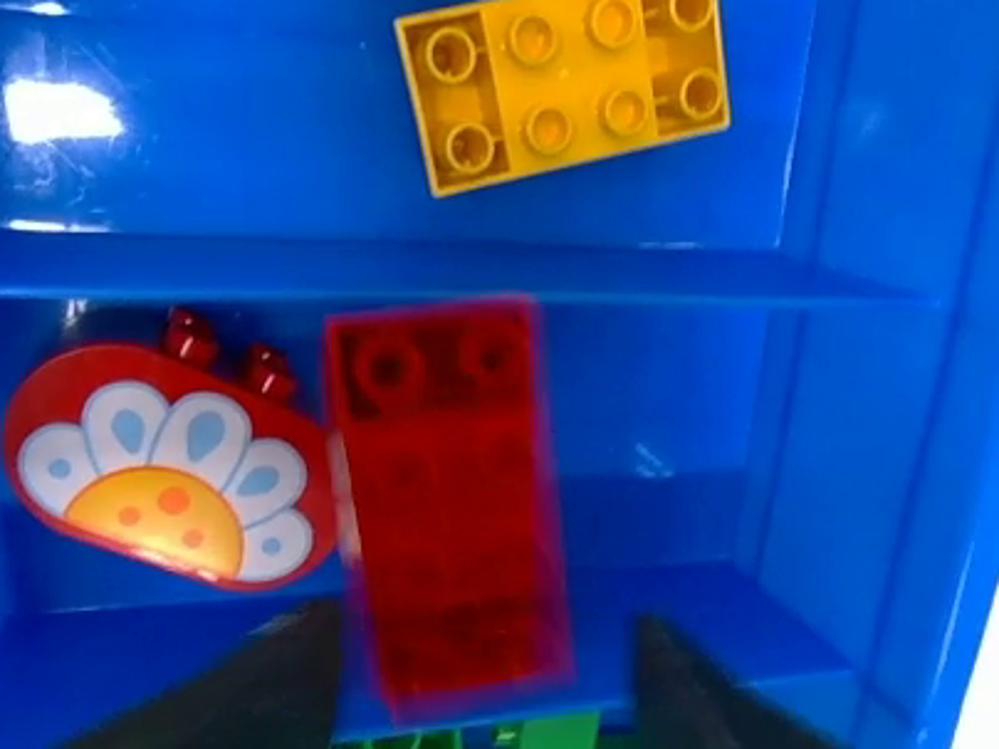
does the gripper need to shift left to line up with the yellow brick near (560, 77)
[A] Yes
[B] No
B
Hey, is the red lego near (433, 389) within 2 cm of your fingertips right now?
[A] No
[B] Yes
A
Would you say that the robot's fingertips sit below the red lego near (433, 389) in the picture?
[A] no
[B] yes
B
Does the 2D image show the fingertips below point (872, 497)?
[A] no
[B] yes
B
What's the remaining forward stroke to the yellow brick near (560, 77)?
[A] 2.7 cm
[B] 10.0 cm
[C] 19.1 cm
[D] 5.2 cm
B
